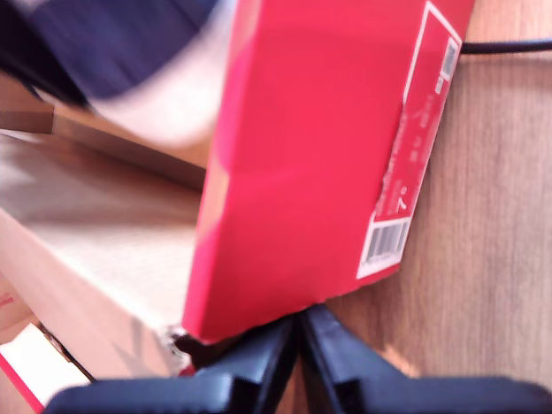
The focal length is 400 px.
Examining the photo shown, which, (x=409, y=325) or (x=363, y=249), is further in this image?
(x=409, y=325)

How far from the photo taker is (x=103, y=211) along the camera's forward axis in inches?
6.58

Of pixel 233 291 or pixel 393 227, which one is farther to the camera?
pixel 393 227

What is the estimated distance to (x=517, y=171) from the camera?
143 millimetres

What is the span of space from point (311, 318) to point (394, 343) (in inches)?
3.46

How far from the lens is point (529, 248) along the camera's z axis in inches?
5.60

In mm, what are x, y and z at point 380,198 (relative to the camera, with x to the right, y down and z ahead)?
(33, -3, 124)

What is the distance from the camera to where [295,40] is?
0.250 ft

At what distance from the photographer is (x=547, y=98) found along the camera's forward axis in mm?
137

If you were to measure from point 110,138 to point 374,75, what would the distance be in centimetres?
24.7

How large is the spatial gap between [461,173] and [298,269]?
0.299 ft

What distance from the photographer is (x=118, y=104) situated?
0.464ft

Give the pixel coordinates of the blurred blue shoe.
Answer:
(127,46)

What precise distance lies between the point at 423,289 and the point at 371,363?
9.4cm

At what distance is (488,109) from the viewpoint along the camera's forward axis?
0.487 feet

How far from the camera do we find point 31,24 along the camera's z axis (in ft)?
0.40

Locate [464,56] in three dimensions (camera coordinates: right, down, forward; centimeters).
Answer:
(7.2, -5.8, 15.3)

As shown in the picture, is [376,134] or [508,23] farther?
[508,23]
